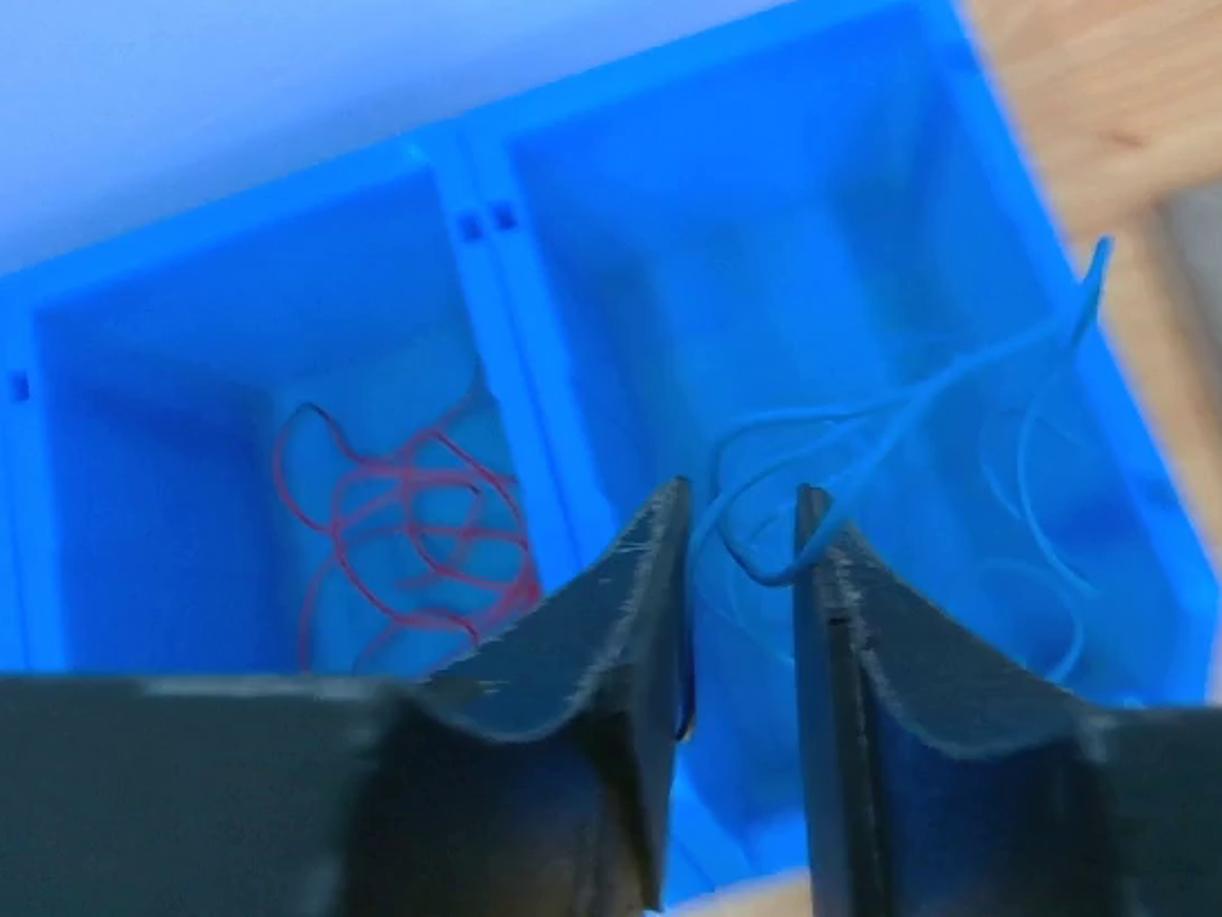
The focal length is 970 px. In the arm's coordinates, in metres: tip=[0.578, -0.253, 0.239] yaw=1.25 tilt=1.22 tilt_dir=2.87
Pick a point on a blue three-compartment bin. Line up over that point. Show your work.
Blue three-compartment bin: pixel (479, 230)
Going straight down, the gripper lands at: (812, 628)
Gap right in the image ~ -0.091 m
Gap up in the image ~ 0.103 m
Image right, in the arm's axes = (cos(yaw), sin(yaw)) = (cos(1.25), sin(1.25)) = (0.315, 0.949)
Image up, in the arm's axes = (-sin(yaw), cos(yaw)) = (-0.949, 0.315)
Move = gap right * image right + gap up * image up = -0.091 * (0.315, 0.949) + 0.103 * (-0.949, 0.315) = (-0.126, -0.054) m
Target = tip + move = (0.578, -0.253) + (-0.126, -0.054) = (0.452, -0.307) m
Length of the move = sqrt((-0.126)**2 + (-0.054)**2) = 0.137 m
Lined up already (within 0.02 m)? 0.137 >= 0.02, so no
